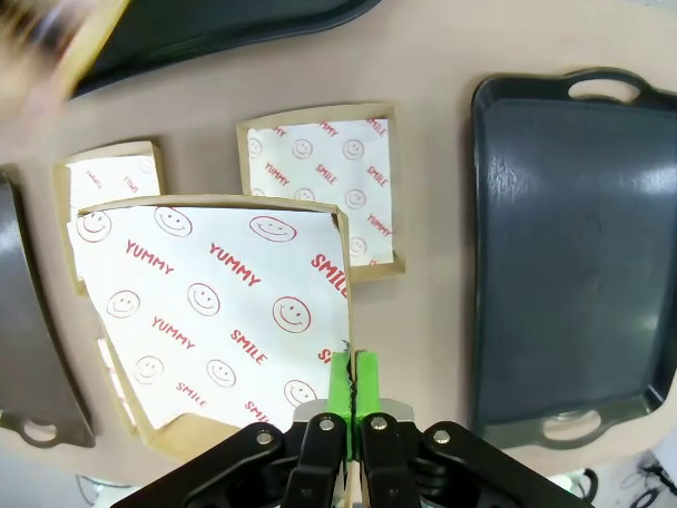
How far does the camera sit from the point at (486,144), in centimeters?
33.0 centimeters
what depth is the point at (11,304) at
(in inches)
16.2 inches
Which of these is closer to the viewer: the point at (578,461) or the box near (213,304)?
the box near (213,304)
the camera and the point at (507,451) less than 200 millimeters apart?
no
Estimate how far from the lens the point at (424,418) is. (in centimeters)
42.3 centimeters
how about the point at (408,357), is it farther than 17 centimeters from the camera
yes
